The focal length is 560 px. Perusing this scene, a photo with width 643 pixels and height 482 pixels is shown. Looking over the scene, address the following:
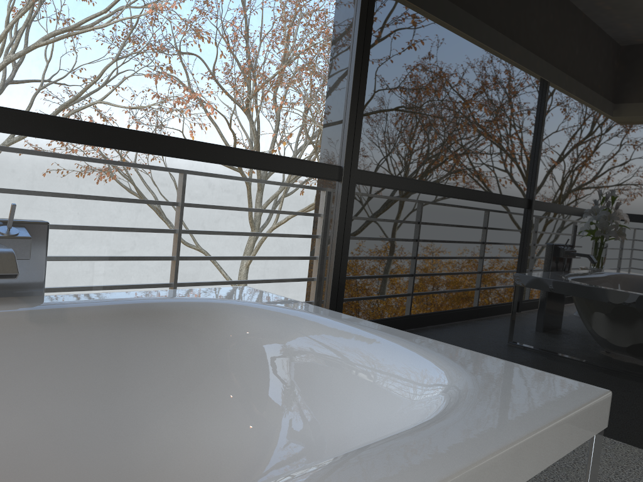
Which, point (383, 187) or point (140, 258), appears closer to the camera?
point (383, 187)

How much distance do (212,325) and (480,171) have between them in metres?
1.64

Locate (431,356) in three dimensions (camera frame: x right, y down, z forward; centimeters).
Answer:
(28, 30, 140)

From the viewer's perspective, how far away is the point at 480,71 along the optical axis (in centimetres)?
279

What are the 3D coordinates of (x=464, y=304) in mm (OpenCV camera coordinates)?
(721, 347, 2812)

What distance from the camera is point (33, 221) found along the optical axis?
163 centimetres

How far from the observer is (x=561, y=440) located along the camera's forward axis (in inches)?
41.1

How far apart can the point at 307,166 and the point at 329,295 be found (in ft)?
2.61

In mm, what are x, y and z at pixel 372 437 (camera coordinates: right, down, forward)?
(127, 500, 1381)

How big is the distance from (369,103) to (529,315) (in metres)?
1.51

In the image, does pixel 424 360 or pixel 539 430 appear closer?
pixel 539 430

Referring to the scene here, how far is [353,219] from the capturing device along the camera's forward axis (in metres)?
3.35

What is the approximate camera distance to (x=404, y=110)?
3107 millimetres

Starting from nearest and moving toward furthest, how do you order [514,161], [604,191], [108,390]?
1. [108,390]
2. [604,191]
3. [514,161]

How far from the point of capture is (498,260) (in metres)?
2.69

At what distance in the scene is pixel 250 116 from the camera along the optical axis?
17724 mm

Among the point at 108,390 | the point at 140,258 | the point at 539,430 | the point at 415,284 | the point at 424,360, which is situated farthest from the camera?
the point at 140,258

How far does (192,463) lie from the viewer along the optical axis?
156cm

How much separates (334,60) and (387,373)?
6993mm

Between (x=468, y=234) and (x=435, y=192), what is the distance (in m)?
0.29

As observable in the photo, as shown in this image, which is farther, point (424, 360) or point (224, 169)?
point (224, 169)

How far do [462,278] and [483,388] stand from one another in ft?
5.59

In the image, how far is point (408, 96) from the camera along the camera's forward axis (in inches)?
122
